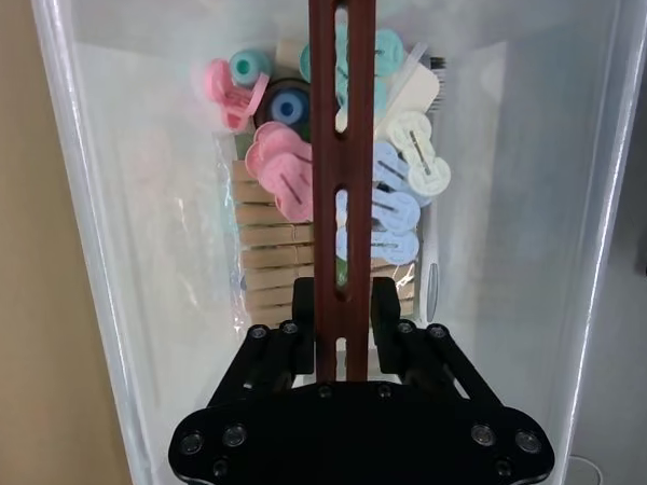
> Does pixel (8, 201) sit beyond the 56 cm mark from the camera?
no
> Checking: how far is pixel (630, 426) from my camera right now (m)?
About 1.125 m from the camera.
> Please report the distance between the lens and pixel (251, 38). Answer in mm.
The camera is 274 mm from pixel (251, 38).
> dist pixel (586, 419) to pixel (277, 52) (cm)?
It comes to 126.1 cm.
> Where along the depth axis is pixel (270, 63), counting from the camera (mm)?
Looks like 270 mm.
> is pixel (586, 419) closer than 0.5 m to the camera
no
